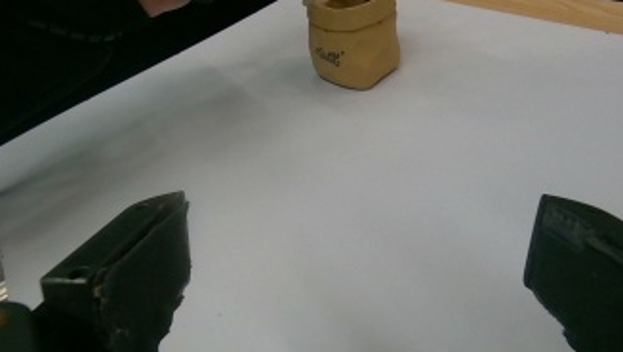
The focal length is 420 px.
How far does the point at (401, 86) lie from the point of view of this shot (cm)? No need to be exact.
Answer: Around 37 centimeters.
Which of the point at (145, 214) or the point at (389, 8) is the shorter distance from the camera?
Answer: The closer one is the point at (145, 214).
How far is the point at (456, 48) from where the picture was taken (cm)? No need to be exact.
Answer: Depth: 39 centimeters.
